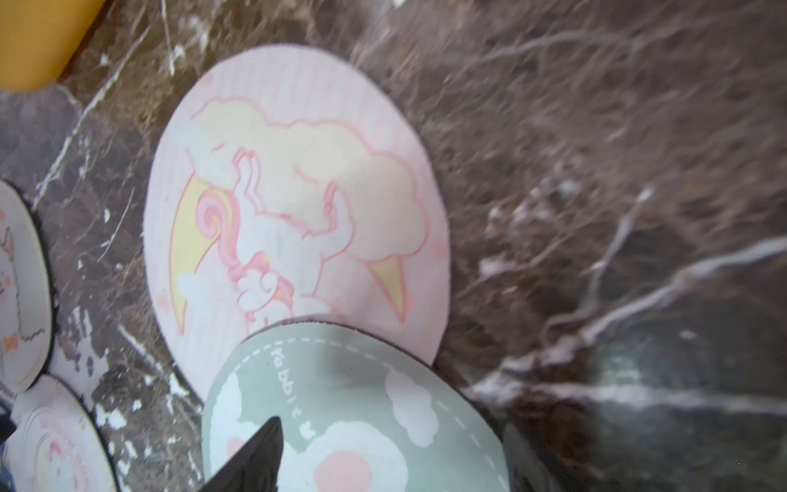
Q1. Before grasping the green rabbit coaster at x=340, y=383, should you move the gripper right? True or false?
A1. False

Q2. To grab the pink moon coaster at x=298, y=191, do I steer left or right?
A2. Left

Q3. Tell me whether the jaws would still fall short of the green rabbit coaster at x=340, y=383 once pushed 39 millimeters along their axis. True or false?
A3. False

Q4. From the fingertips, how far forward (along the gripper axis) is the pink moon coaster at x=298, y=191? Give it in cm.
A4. 5.7 centimeters

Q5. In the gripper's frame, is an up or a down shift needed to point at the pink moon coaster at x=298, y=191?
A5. Up

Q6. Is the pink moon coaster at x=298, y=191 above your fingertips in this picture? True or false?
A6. True

